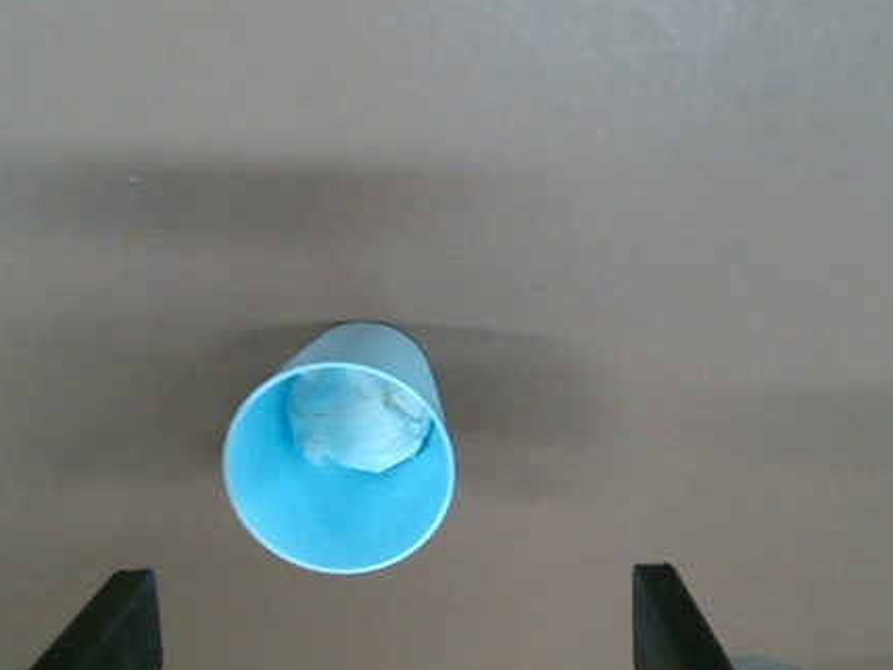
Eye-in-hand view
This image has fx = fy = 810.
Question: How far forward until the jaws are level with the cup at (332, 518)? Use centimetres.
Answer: 13.3 cm

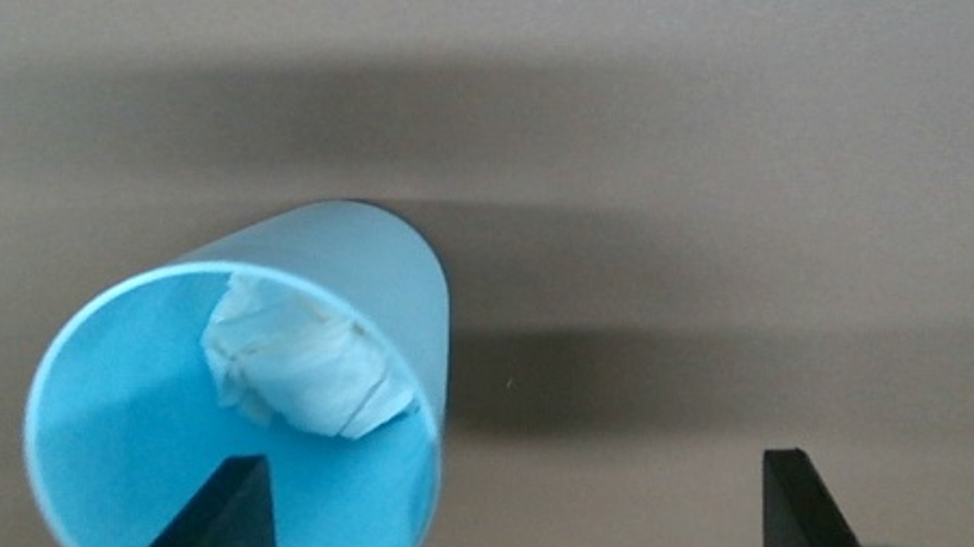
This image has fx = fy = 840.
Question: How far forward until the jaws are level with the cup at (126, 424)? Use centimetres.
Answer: 1.9 cm

